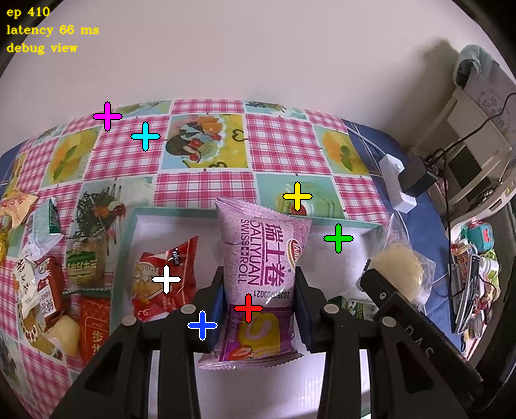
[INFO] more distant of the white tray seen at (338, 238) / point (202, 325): the white tray seen at (338, 238)
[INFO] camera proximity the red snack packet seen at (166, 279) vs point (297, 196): the red snack packet seen at (166, 279)
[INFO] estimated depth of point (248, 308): 88mm
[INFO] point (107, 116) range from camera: 248mm
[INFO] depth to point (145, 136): 244mm
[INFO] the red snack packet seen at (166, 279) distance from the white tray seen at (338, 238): 195mm
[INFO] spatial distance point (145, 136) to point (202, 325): 285mm
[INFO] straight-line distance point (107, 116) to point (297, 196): 364mm
